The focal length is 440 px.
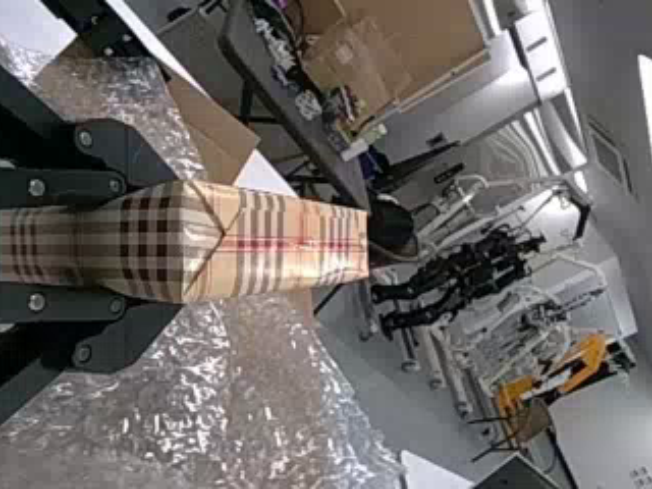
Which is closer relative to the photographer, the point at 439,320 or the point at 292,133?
the point at 292,133

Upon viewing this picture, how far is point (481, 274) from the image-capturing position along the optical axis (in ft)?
10.019

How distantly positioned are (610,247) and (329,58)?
245.18 inches

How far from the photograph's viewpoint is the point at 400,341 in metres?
3.567

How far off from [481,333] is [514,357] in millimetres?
516

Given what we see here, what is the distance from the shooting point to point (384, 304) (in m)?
3.600

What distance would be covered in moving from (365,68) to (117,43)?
1.620 m

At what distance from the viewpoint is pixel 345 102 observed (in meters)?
1.688

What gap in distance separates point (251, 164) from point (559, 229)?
4.816 meters

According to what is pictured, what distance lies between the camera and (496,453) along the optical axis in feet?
14.469

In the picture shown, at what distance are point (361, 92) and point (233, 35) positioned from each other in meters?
0.760

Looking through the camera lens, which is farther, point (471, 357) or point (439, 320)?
point (471, 357)

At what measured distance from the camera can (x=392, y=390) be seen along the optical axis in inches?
116.70

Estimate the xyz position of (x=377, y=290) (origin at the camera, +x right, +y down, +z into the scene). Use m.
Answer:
(0.395, 0.342, 3.287)

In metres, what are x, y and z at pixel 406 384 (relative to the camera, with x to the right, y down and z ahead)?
(0.602, 1.036, 3.239)

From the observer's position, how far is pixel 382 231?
2.042 m

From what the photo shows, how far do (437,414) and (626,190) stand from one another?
139.86 inches

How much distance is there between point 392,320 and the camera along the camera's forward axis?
3.313m

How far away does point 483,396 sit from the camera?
5.068 metres

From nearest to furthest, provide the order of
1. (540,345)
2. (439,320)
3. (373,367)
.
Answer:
(373,367)
(439,320)
(540,345)

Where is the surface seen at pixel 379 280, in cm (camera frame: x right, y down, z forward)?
(45.7, 29.6, 365.9)

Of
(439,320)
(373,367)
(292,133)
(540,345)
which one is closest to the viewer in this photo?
(292,133)
